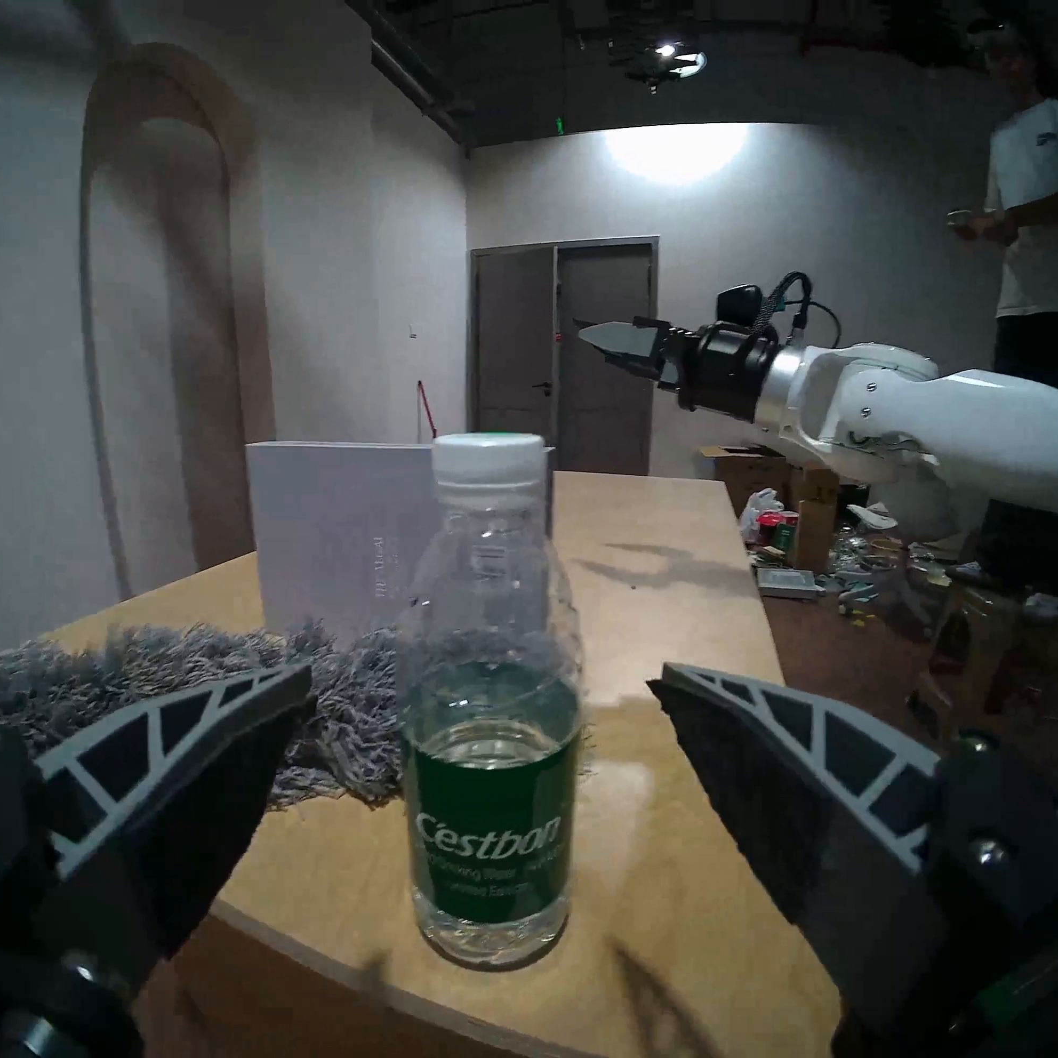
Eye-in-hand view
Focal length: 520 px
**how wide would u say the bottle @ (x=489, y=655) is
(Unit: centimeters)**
About 5.4 cm.

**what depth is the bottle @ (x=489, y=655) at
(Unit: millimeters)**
About 143 mm.

